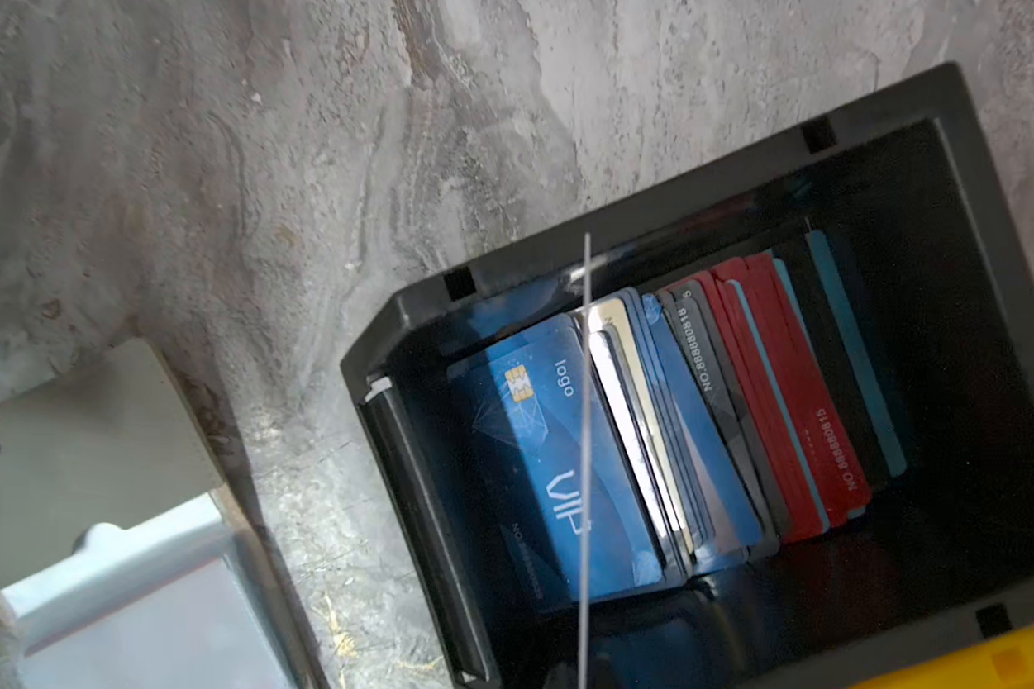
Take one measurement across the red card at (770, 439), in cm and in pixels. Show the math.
Actual size ≈ 8.6 cm
Opposite edges: (716, 279), (804, 538)
Size in pixels = √((804 − 716)² + (538 − 279)²) = 274 px
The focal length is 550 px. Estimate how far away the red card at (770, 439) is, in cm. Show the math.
Depth = focal length × actual size / size in pixels = 550 × 8.6 / 274 = 17.3 cm
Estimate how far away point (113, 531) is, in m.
0.21
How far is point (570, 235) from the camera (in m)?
0.13
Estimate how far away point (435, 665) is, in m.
0.21
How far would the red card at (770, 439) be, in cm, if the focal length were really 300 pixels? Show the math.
Depth = focal length × actual size / size in pixels = 300 × 8.6 / 274 = 9.4 cm
